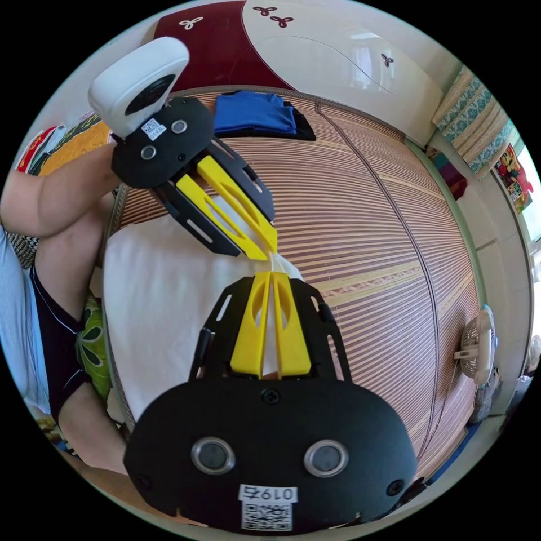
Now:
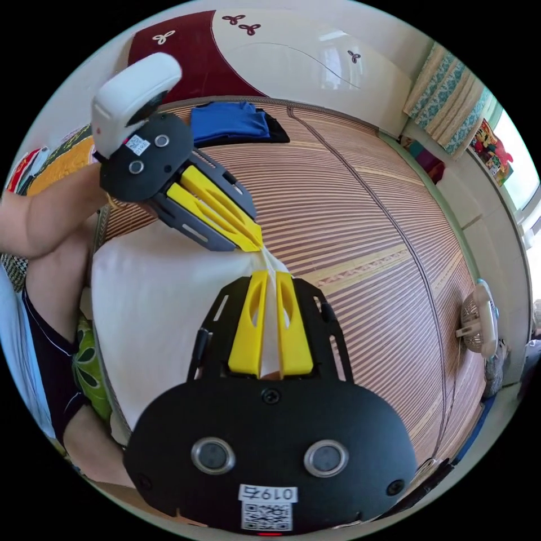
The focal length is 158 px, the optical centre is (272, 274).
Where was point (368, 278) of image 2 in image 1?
[379, 292]
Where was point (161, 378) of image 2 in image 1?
[167, 367]
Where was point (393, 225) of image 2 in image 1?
[410, 239]
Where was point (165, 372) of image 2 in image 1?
[172, 362]
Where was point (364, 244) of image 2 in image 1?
[380, 257]
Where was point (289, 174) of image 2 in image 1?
[313, 175]
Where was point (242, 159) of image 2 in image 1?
[266, 154]
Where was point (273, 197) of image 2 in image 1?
[294, 199]
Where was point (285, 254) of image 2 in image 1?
[301, 260]
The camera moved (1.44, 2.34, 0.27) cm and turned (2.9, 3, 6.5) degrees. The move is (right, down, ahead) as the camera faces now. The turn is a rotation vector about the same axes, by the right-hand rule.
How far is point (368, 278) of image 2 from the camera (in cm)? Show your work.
Match in image 1: (379, 292)
Lens distortion: too large to triangulate
Estimated depth ~ 35.6 cm
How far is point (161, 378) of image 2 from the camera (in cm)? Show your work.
Match in image 1: (167, 367)
Lens distortion: too large to triangulate
Estimated depth ~ 22.5 cm
